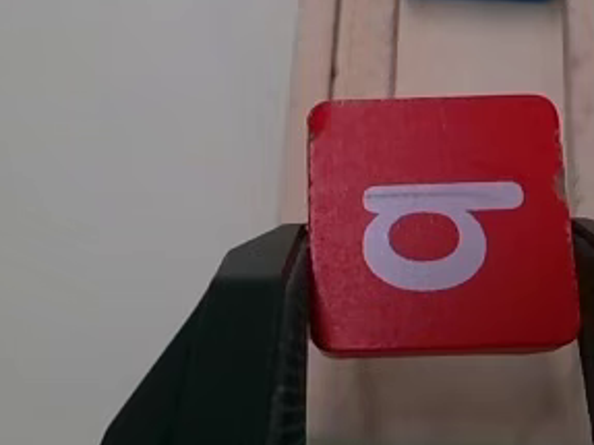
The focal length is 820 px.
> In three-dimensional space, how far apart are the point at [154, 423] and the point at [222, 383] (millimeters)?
6 mm
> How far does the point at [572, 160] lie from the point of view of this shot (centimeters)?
14.5 cm
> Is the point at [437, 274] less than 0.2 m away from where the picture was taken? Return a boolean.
true
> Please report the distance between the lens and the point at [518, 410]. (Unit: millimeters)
132 mm
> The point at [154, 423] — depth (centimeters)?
6.9 cm
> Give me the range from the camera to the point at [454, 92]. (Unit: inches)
5.9 in
